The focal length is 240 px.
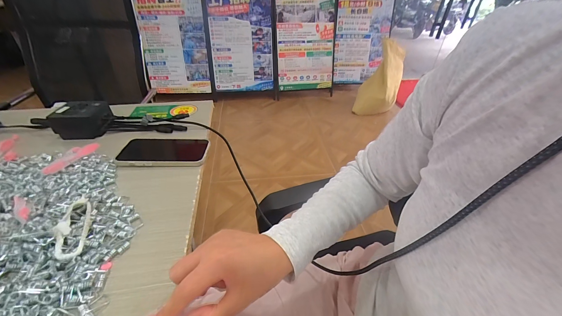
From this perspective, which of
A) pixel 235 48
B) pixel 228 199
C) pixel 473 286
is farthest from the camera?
pixel 235 48

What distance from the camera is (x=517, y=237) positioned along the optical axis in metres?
0.142

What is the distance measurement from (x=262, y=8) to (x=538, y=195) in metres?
2.536

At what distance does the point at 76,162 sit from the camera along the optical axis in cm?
39.3

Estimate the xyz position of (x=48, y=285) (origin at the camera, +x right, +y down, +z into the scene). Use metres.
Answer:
(-0.222, 0.122, 0.231)

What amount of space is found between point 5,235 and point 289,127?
170.9cm

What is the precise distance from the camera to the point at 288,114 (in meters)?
2.092

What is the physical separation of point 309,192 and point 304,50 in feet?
6.604

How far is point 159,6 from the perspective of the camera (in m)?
2.145

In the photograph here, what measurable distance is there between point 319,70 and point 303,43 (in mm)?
272

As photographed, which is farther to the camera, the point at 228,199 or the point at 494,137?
the point at 228,199

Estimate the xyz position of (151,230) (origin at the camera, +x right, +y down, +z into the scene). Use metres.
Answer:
(-0.163, 0.092, 0.303)

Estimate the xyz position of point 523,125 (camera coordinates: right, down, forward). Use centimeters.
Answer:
(14.6, -2.0, 14.5)

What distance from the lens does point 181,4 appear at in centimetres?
217.5

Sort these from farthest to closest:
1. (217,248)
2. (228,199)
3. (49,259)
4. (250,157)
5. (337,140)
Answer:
(337,140), (250,157), (228,199), (49,259), (217,248)

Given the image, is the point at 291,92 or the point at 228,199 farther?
the point at 291,92

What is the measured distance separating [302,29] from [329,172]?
140.5 centimetres

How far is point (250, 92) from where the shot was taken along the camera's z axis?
2252 millimetres

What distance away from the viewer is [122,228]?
0.983 ft

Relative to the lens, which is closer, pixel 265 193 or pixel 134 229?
pixel 134 229

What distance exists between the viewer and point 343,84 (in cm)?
246.5

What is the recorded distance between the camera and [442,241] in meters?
0.178
